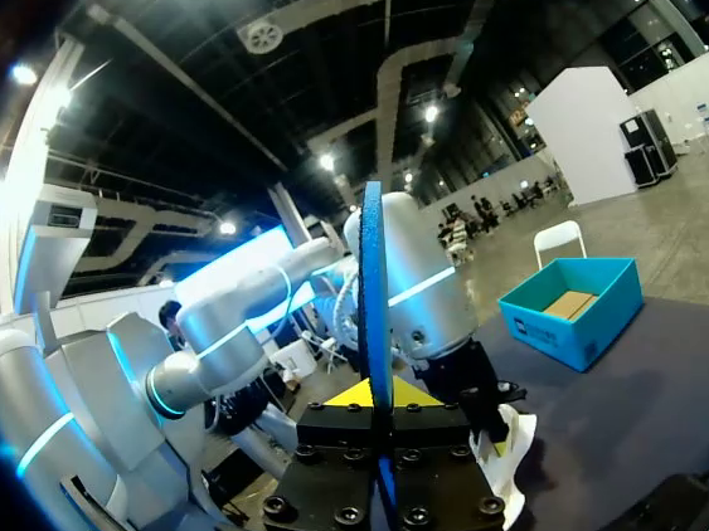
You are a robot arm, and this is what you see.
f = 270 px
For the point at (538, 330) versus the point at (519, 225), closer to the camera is the point at (538, 330).
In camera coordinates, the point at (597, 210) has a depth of 318 cm.
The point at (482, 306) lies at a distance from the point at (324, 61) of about 503 cm.
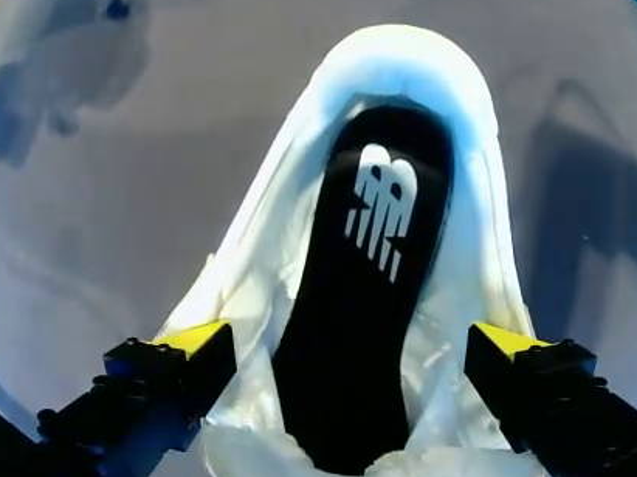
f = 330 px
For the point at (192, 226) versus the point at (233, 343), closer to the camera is the point at (233, 343).
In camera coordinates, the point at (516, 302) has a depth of 9 cm.
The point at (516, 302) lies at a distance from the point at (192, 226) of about 18 cm.
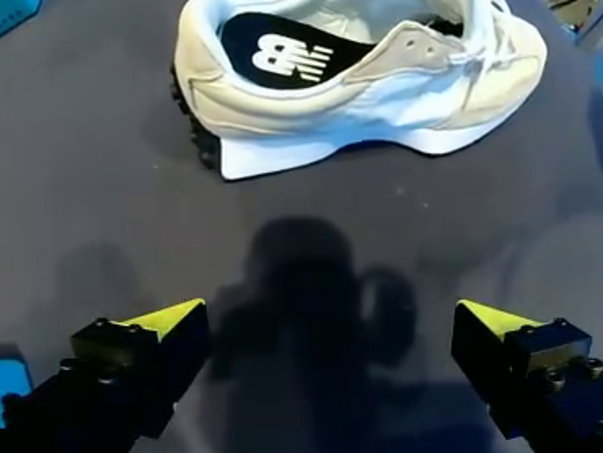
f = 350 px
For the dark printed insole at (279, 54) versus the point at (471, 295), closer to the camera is the dark printed insole at (279, 54).
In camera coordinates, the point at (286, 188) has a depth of 24 cm.
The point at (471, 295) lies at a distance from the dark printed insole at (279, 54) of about 21 cm.
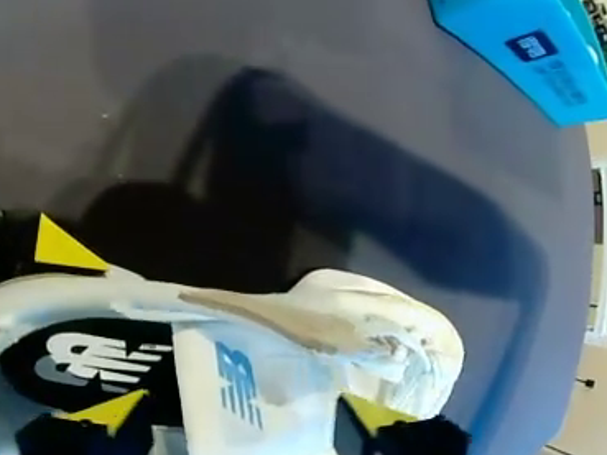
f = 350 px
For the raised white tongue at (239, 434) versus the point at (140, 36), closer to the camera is the raised white tongue at (239, 434).
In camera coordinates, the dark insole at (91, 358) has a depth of 12 cm.
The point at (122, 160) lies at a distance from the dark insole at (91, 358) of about 10 cm.
